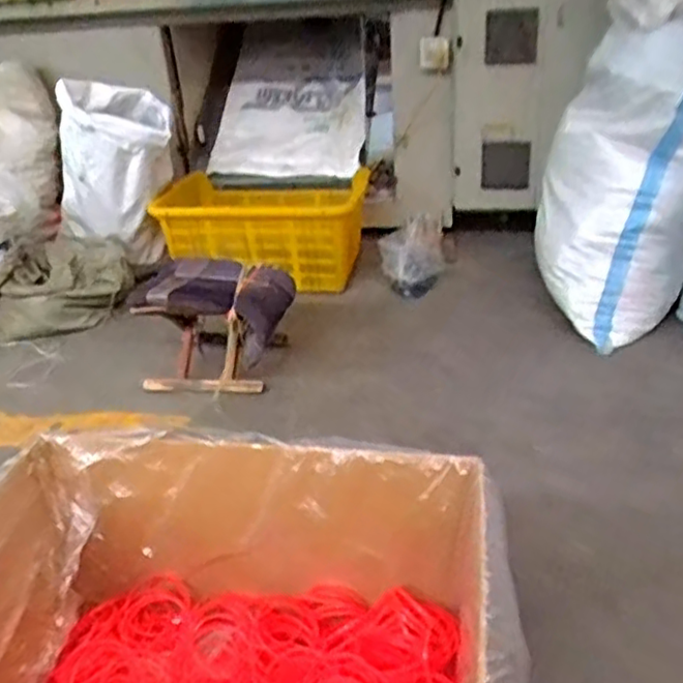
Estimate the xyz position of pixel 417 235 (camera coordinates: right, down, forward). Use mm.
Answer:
(230, -320, 2108)

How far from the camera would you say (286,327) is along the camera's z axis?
2.00 m

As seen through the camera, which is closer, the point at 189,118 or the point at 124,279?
the point at 124,279

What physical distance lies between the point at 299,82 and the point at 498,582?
7.058 feet

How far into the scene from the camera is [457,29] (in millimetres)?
1994

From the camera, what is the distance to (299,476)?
34.39 inches

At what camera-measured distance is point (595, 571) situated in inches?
43.84

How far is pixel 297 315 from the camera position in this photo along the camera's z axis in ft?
6.58

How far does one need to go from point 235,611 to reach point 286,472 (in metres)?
0.24

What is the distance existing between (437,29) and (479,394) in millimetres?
1127

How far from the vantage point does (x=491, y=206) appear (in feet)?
7.65

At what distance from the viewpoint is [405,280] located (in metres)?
2.00

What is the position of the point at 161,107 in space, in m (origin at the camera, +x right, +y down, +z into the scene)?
(-0.518, -0.676, 2.014)

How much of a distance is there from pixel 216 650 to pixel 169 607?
98mm

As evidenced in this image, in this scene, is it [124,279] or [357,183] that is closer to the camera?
[124,279]

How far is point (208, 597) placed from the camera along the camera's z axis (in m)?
0.98

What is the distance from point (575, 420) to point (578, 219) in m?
0.53

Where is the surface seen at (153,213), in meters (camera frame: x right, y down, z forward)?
(-0.518, -0.352, 1.924)

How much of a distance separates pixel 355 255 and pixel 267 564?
3.987 ft

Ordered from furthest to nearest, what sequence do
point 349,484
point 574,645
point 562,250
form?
point 562,250
point 574,645
point 349,484

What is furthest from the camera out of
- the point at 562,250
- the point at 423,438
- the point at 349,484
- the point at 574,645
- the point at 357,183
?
the point at 357,183

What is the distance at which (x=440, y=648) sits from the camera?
2.877 ft

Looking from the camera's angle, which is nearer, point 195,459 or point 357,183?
point 195,459
